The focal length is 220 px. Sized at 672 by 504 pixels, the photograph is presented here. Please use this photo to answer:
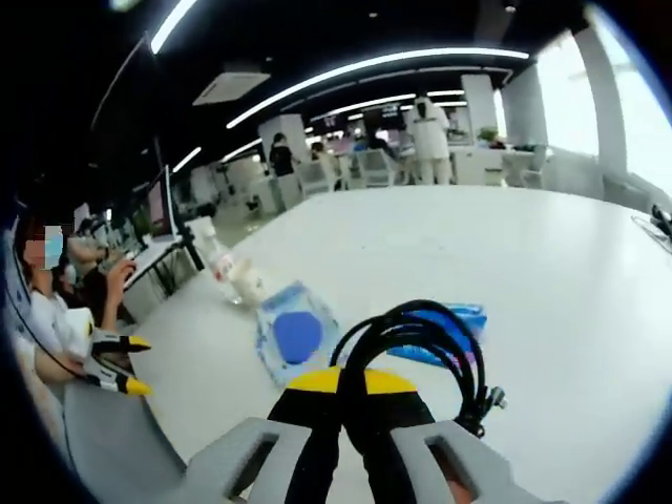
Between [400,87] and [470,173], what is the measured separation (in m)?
2.935

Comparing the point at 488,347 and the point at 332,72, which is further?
the point at 332,72

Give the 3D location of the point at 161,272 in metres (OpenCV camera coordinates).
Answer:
(-1.502, 0.089, 1.334)

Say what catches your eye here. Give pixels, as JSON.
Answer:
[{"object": "packet", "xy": [462, 314]}, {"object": "black cable", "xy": [420, 332]}, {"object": "seated person", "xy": [54, 314]}]

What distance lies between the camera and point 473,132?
394.8 cm

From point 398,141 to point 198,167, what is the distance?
4318 millimetres

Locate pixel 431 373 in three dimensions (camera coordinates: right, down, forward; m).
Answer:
(0.101, 0.134, 0.228)

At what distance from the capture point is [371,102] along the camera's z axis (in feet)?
12.804

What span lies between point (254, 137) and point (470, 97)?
513.4cm

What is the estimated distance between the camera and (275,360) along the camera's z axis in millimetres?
287

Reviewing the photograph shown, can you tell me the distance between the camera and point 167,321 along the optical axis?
43.1 cm

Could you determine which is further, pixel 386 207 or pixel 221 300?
pixel 386 207

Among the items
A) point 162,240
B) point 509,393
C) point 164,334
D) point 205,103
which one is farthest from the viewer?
point 205,103

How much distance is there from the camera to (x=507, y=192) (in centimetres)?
70.4

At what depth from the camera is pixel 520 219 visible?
492 mm

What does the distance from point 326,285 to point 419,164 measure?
103.72 inches

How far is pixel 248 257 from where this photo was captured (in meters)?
0.659

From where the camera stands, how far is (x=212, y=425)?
197 millimetres
